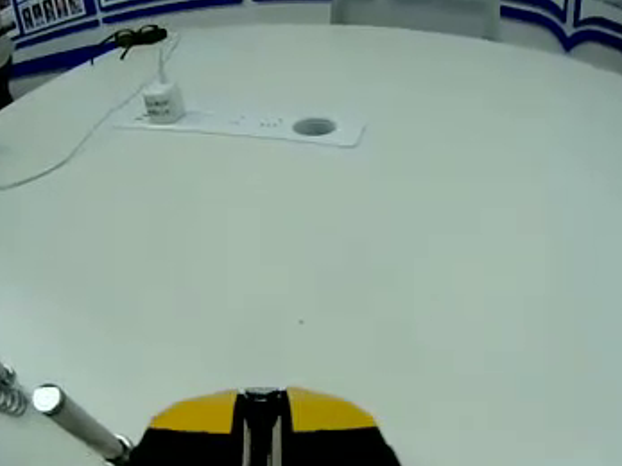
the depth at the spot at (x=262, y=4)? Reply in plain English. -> Looks like 188.0 cm.
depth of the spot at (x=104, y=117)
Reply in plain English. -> Its depth is about 42.2 cm.
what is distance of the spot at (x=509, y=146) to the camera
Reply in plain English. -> Roughly 32.4 cm.
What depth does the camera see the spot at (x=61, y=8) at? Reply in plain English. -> The spot at (x=61, y=8) sits about 214.5 cm away.
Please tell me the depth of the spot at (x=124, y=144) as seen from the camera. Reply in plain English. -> It's about 35.7 cm away.
